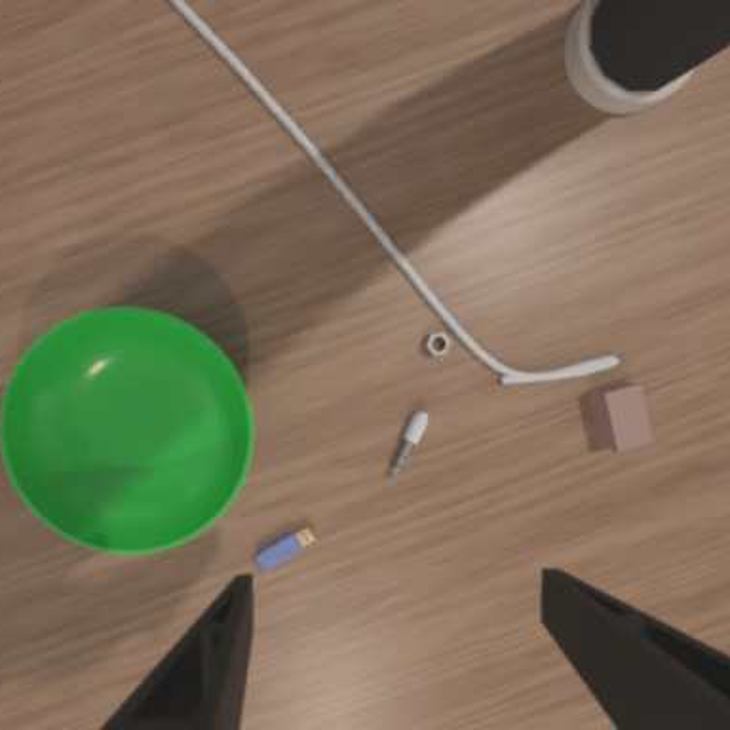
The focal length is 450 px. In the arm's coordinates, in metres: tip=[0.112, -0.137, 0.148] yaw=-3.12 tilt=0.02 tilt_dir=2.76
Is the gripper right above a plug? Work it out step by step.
Plug: at (409, 438)
Going straight down, the gripper lands at: (329, 423)
Offset right in the picture ≈ 0.060 m
Offset up in the picture ≈ -0.010 m
Picture right, in the arm's axes = (cos(yaw), sin(yaw)) = (cos(-3.12), sin(-3.12)) = (-1.000, -0.022)
Picture up, in the arm's axes = (-sin(yaw), cos(yaw)) = (0.022, -1.000)
Move = offset right * picture right + offset up * picture up = 0.060 * (-1.000, -0.022) + (-0.010) * (0.022, -1.000) = (-0.060, 0.009) m
Target = tip + move = (0.112, -0.137) + (-0.060, 0.009) = (0.052, -0.128) m
Distance to move = sqrt((-0.060)^2 + 0.009^2) = 0.061 m
Lined up (within 0.02 m)? 0.061 >= 0.02, so no
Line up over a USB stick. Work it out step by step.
USB stick: at (284, 548)
Going straight down, the gripper lands at: (329, 423)
Offset right in the picture ≈ -0.036 m
Offset up in the picture ≈ -0.094 m
Picture right, in the arm's axes = (cos(yaw), sin(yaw)) = (cos(-3.12), sin(-3.12)) = (-1.000, -0.022)
Picture up, in the arm's axes = (-sin(yaw), cos(yaw)) = (0.022, -1.000)
Move = offset right * picture right + offset up * picture up = -0.036 * (-1.000, -0.022) + (-0.094) * (0.022, -1.000) = (0.034, 0.095) m
Target = tip + move = (0.112, -0.137) + (0.034, 0.095) = (0.146, -0.042) m
Distance to move = sqrt(0.034^2 + 0.095^2) = 0.101 m
Lined up to begin with (within 0.02 m)? 0.101 >= 0.02, so no
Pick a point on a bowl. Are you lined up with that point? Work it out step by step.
Bowl: at (126, 430)
Going straight down, the gripper lands at: (329, 423)
Offset right in the picture ≈ -0.153 m
Offset up in the picture ≈ -0.002 m
Picture right, in the arm's axes = (cos(yaw), sin(yaw)) = (cos(-3.12), sin(-3.12)) = (-1.000, -0.022)
Picture up, in the arm's axes = (-sin(yaw), cos(yaw)) = (0.022, -1.000)
Move = offset right * picture right + offset up * picture up = -0.153 * (-1.000, -0.022) + (-0.002) * (0.022, -1.000) = (0.153, 0.005) m
Target = tip + move = (0.112, -0.137) + (0.153, 0.005) = (0.265, -0.132) m
Distance to move = sqrt(0.153^2 + 0.005^2) = 0.153 m
Lined up (within 0.02 m)? 0.153 >= 0.02, so no
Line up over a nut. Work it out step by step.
Nut: at (443, 339)
Going straight down, the gripper lands at: (329, 423)
Offset right in the picture ≈ 0.086 m
Offset up in the picture ≈ 0.063 m
Picture right, in the arm's axes = (cos(yaw), sin(yaw)) = (cos(-3.12), sin(-3.12)) = (-1.000, -0.022)
Picture up, in the arm's axes = (-sin(yaw), cos(yaw)) = (0.022, -1.000)
Move = offset right * picture right + offset up * picture up = 0.086 * (-1.000, -0.022) + 0.063 * (0.022, -1.000) = (-0.085, -0.065) m
Target = tip + move = (0.112, -0.137) + (-0.085, -0.065) = (0.027, -0.202) m
Distance to move = sqrt((-0.085)^2 + (-0.065)^2) = 0.107 m
Lined up to begin with (within 0.02 m)? 0.107 >= 0.02, so no
